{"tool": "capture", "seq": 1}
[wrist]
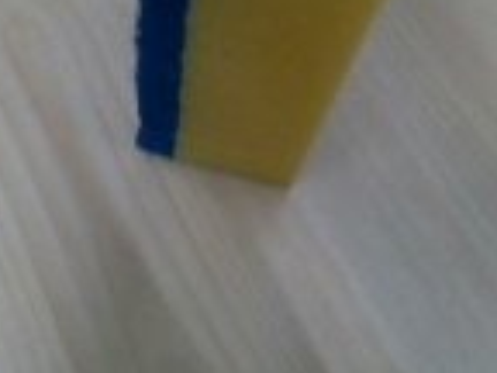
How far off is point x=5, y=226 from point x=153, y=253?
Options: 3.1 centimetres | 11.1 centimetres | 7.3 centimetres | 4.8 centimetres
3.1 centimetres
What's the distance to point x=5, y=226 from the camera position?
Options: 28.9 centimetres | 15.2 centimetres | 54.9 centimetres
15.2 centimetres
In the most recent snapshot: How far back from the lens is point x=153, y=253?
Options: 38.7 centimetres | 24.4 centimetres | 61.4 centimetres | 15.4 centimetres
15.4 centimetres
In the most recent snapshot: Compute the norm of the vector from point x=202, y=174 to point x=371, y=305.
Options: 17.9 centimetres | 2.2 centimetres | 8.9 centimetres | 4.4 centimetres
4.4 centimetres
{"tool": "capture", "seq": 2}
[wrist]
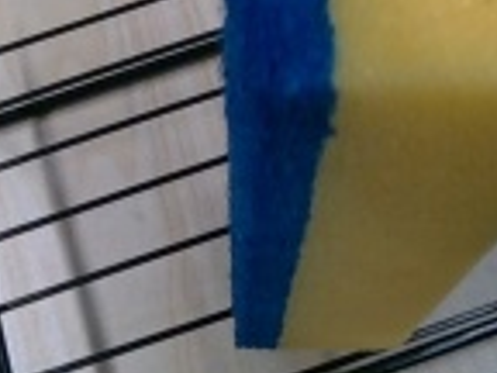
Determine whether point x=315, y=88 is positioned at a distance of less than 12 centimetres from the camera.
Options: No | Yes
Yes
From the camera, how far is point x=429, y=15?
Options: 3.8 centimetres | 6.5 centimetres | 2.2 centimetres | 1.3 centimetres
6.5 centimetres
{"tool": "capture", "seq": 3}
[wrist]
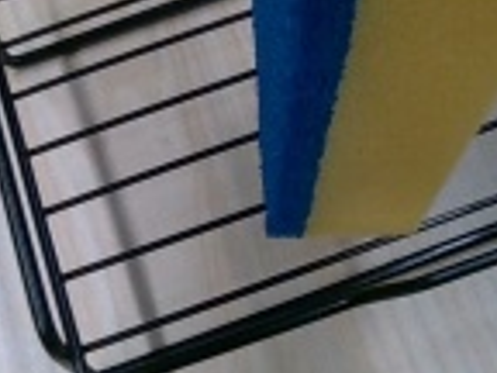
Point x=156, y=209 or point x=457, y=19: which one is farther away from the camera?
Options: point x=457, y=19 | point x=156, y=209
point x=156, y=209
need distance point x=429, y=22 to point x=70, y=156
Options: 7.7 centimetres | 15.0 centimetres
15.0 centimetres
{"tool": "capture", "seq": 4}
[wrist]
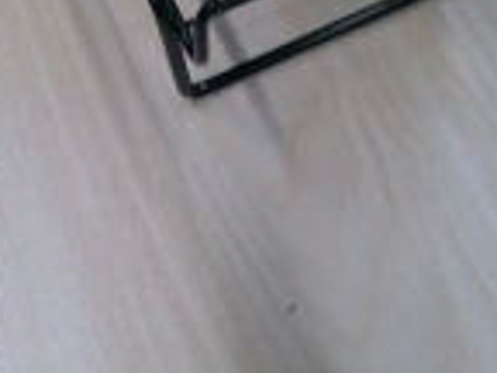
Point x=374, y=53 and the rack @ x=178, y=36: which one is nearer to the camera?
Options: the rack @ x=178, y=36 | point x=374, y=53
the rack @ x=178, y=36
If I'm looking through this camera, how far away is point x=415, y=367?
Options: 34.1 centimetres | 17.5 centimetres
17.5 centimetres
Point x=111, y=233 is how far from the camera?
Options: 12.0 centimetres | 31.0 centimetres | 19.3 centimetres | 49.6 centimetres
19.3 centimetres
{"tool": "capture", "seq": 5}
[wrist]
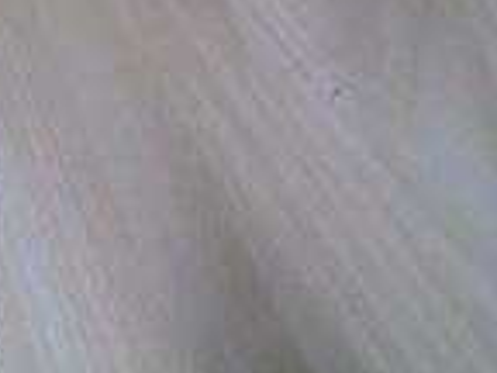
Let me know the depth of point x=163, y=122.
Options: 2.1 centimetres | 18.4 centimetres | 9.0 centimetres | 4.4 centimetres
18.4 centimetres
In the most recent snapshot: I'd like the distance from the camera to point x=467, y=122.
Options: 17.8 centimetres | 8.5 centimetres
17.8 centimetres
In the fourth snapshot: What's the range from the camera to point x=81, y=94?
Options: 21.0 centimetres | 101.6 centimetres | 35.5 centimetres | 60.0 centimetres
21.0 centimetres
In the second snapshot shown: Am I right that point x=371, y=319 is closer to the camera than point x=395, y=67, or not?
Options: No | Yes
No
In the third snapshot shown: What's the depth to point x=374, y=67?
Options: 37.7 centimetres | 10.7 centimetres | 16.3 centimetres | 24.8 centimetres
10.7 centimetres
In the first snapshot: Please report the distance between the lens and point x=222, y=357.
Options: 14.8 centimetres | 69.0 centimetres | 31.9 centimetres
14.8 centimetres
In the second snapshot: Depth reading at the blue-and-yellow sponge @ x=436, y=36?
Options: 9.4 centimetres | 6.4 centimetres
6.4 centimetres
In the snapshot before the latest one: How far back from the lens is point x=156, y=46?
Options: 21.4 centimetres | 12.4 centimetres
21.4 centimetres
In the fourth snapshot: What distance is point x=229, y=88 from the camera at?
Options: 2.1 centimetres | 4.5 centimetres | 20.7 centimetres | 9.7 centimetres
20.7 centimetres
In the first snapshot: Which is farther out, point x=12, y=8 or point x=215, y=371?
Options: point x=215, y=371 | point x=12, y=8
point x=12, y=8
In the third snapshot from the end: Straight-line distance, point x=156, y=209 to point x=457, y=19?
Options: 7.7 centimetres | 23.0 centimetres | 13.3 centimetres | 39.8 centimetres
13.3 centimetres
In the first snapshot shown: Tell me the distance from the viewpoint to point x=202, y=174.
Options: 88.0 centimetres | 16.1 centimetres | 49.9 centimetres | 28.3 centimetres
16.1 centimetres
